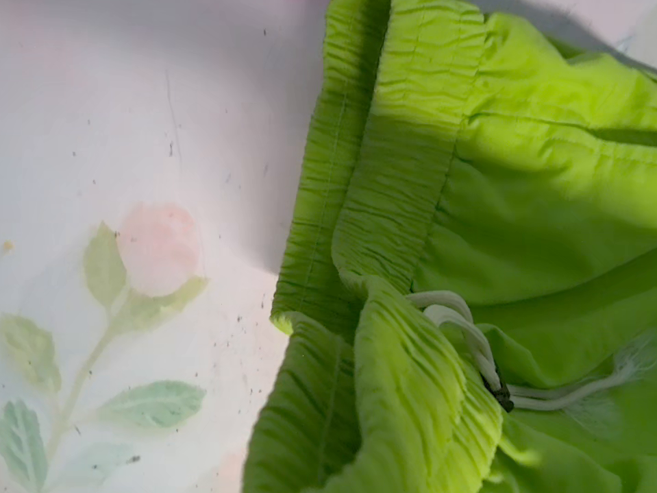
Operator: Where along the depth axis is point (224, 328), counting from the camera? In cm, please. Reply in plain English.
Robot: Point (224, 328) sits 26.2 cm from the camera.
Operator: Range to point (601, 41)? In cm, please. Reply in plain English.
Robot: The camera's distance to point (601, 41) comes out to 26.6 cm.
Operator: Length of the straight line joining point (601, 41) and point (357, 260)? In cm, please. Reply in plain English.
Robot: The 3D distance between point (601, 41) and point (357, 260) comes to 19.8 cm.
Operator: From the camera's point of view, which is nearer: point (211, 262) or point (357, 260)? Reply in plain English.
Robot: When point (211, 262) and point (357, 260) are compared by distance to the camera, the closer is point (357, 260).
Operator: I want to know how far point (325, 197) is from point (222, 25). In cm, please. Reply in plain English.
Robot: The distance separating point (325, 197) and point (222, 25) is roughly 9.8 cm.
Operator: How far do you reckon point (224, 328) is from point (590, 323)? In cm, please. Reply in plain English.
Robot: The distance from point (224, 328) to point (590, 323) is 20.7 cm.
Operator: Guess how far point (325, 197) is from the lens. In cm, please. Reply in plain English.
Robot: The image puts point (325, 197) at a depth of 23.9 cm.
